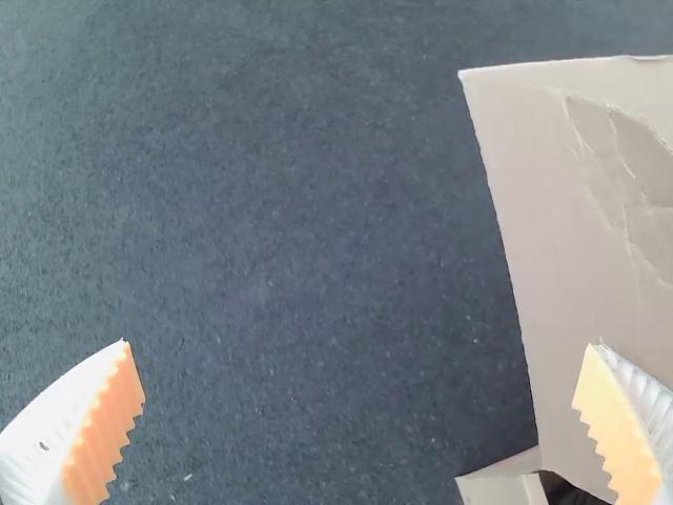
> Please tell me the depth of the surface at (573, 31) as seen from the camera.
37.5 centimeters
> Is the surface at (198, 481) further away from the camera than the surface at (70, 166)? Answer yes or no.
no
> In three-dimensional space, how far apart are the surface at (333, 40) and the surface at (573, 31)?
18.2 centimeters
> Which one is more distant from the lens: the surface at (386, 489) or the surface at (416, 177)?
the surface at (416, 177)
